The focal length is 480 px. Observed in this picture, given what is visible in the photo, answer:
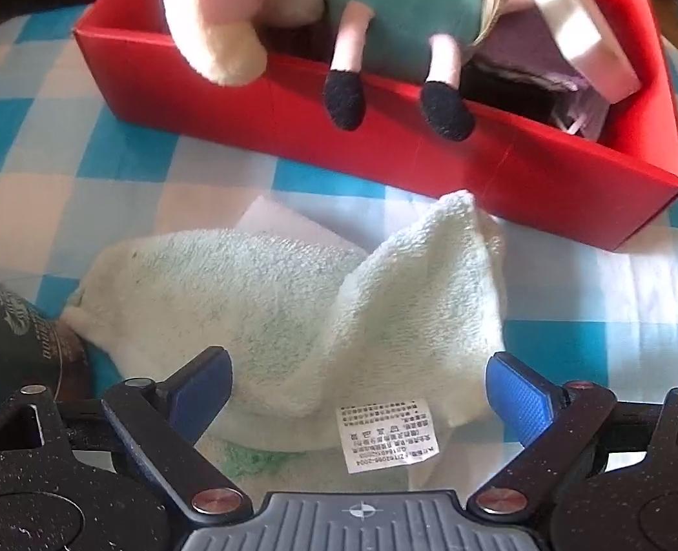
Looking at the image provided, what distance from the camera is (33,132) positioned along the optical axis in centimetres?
23.4

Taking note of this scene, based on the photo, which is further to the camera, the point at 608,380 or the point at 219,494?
the point at 608,380

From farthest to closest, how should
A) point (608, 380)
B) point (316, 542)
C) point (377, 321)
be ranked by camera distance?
point (608, 380)
point (377, 321)
point (316, 542)

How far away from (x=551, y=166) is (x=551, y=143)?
15 millimetres

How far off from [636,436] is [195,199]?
205 millimetres

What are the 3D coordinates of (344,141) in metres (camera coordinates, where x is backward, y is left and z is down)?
(-0.203, -0.002, -0.058)

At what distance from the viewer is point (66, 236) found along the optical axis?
0.699 ft

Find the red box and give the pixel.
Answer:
[525,174]

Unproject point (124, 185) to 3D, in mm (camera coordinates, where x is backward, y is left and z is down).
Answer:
(-225, 110, -44)

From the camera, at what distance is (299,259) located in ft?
0.621

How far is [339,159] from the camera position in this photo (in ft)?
0.718

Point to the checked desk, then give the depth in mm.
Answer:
[654, 303], 209 mm

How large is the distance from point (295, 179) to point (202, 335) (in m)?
0.090

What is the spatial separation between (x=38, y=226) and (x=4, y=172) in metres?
0.050

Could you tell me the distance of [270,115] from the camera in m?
0.201

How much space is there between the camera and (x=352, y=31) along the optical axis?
0.520ft

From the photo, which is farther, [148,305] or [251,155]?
[251,155]

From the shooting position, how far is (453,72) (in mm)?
155

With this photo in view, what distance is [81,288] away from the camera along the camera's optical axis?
20.0 centimetres
